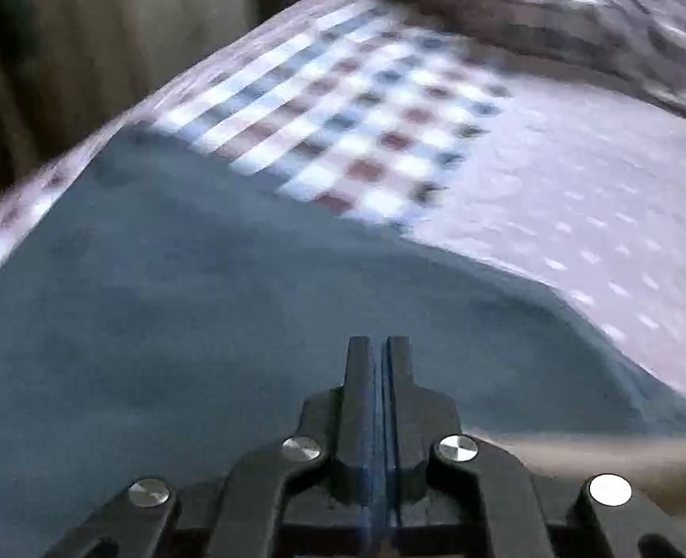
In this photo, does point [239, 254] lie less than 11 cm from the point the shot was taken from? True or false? false
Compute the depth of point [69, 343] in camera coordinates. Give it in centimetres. 18.1 cm, roughly.
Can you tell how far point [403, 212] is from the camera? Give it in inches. Approximately 12.1 in.
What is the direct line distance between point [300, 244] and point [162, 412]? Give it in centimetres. Roughly 9.0 cm in a straight line.
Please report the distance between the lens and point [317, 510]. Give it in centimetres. That's 7.4 cm.
